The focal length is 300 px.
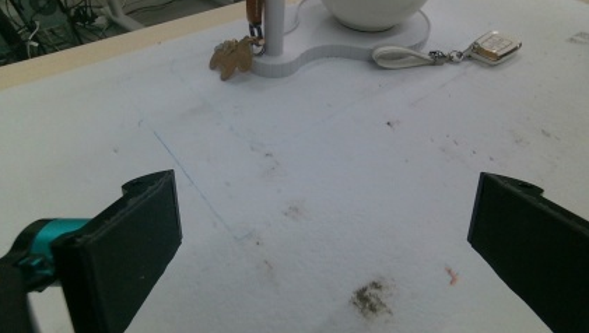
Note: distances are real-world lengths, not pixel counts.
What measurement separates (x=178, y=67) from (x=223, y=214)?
18.9 cm

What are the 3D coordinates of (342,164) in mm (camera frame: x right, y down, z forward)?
(38, -2, 244)

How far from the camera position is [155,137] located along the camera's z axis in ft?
0.83

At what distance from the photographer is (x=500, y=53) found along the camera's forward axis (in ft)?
1.12

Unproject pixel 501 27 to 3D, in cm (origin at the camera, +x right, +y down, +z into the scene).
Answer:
(28.8, -19.4, 41.9)

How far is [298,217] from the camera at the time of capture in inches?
8.32

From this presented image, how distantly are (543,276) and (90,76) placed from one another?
14.47 inches

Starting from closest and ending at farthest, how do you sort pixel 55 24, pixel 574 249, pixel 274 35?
pixel 574 249 → pixel 274 35 → pixel 55 24

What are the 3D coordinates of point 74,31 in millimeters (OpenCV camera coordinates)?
(-968, -595, 1326)

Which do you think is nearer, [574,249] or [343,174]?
[574,249]

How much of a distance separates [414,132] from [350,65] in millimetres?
113

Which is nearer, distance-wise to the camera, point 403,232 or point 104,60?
point 403,232

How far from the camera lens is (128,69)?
0.31m

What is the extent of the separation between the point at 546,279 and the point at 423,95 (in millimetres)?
265

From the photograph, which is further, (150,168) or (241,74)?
(241,74)

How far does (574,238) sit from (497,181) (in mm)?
25

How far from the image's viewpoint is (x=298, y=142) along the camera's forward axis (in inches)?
10.14

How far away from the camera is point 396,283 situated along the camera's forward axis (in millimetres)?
185

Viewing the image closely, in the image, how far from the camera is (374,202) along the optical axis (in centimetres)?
22.2

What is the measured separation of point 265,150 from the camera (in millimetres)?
249

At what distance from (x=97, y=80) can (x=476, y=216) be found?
0.34m

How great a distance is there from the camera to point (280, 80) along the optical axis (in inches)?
12.28

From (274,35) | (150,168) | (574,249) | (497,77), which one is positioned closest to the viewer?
(574,249)
